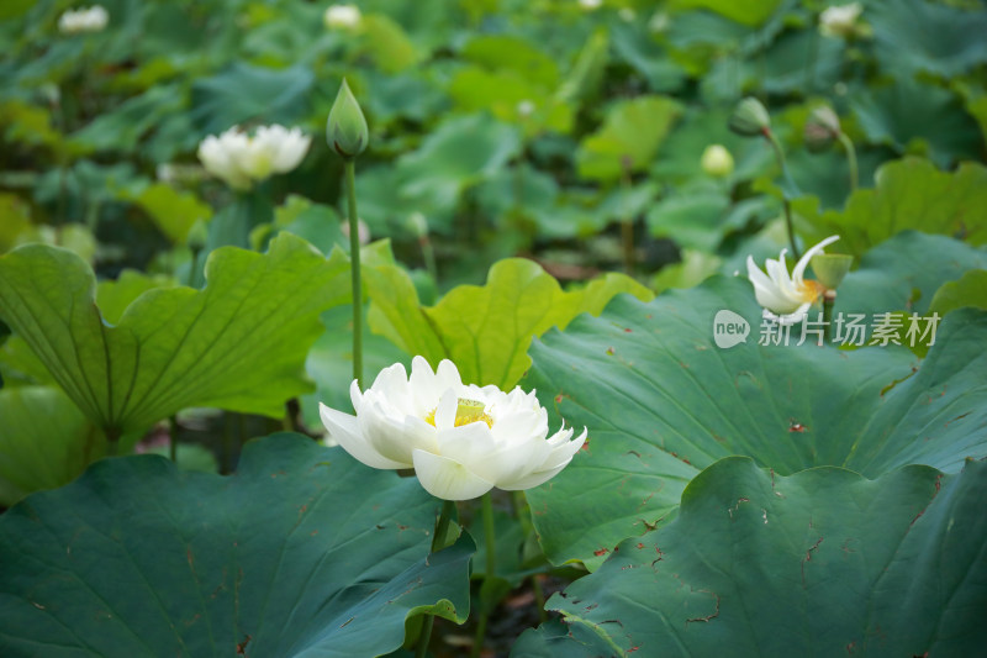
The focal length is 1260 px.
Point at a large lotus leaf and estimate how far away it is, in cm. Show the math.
Pixel: (484, 317)
Endpoints: (370, 325), (649, 295)
Size in the image = √((649 - 370)² + (325 - 295)²) = 281 px
Real size ≈ 29.6 cm
Depth = focal length · real size / size in the image = 1260 · 29.6 / 281 = 132.7 cm
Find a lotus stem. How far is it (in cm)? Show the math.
Pixel: (354, 269)
Endpoints: (349, 158), (362, 388)
Size in the image = √((362 - 349)² + (388 - 158)²) = 230 px
Real size ≈ 20.8 cm
Depth = focal length · real size / size in the image = 1260 · 20.8 / 230 = 113.9 cm
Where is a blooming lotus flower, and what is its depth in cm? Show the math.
Pixel: (450, 431)
Endpoints: (320, 406), (574, 453)
Size in the image = √((574 - 320)² + (453 - 406)²) = 258 px
Real size ≈ 19.1 cm
Depth = focal length · real size / size in the image = 1260 · 19.1 / 258 = 93.3 cm
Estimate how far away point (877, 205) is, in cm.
152.1
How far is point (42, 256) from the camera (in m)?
1.136
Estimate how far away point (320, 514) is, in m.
1.076
